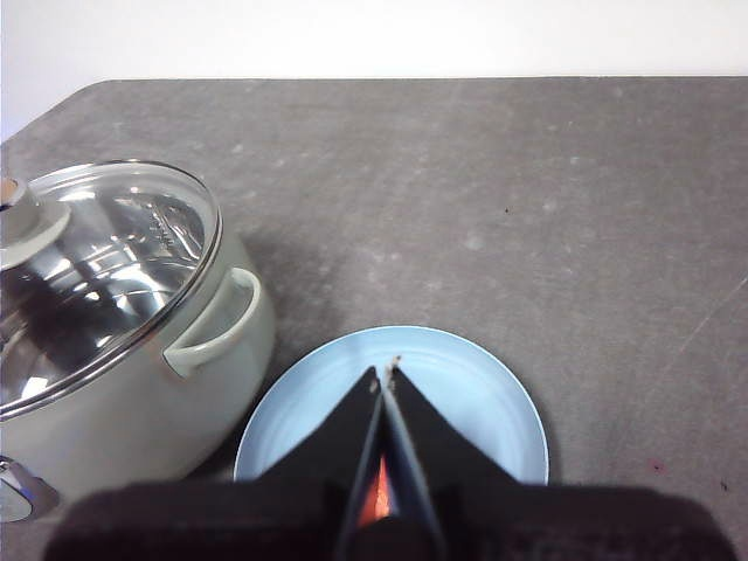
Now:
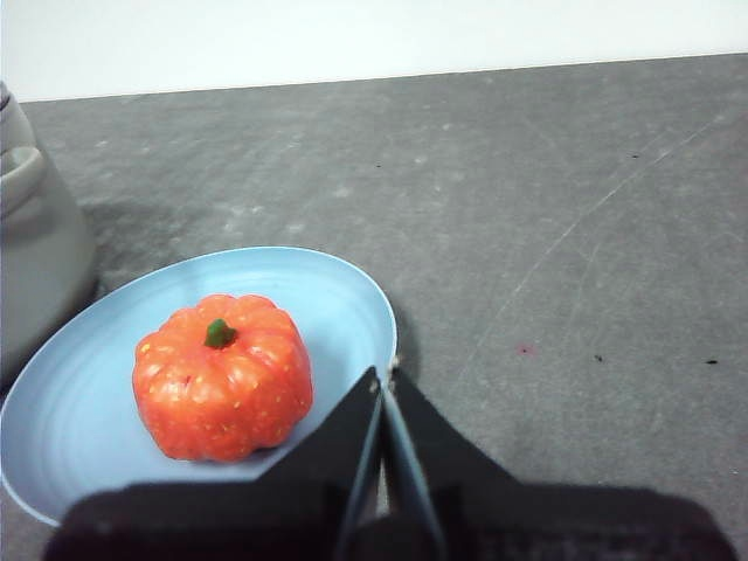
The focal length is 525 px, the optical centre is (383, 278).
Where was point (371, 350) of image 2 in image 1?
[517, 447]
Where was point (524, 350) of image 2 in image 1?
[656, 466]
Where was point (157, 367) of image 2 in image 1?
hidden
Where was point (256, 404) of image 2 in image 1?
hidden
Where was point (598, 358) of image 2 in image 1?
[724, 485]
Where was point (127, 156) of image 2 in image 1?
[265, 169]
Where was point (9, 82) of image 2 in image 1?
[137, 59]
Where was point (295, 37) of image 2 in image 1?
[416, 33]
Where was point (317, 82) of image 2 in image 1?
[434, 76]
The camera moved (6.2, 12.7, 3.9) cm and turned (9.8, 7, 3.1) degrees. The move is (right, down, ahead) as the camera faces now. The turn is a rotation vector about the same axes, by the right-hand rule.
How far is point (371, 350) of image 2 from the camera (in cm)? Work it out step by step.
Same point in image 1: (517, 447)
Lens distortion: small
Without the rotation = (517, 447) rotated by (-9.8, -7, -3.1) degrees = (469, 541)
Disparity in y = 541 - 350 = 191 px
Pixels from centre = 541 - 278 = 263 px
Depth = (focal length · move down - pixels from centre · move ahead) / disparity = (525 · 12.7 - 263 · 3.9) / 191 = (6667.5 - 1025.7) / 191 = 5641.8 / 191 = 29.5 cm
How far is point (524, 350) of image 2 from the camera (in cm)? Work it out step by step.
Same point in image 1: (656, 466)
Lens distortion: small
Without the rotation = (656, 466) rotated by (-9.8, -7, -3.1) degrees = (608, 546)
Disparity in y = 546 - 350 = 196 px
Pixels from centre = 546 - 278 = 268 px
Depth = (focal length · move down - pixels from centre · move ahead) / disparity = (525 · 12.7 - 268 · 3.9) / 196 = (6667.5 - 1045.2) / 196 = 5622.3 / 196 = 28.7 cm
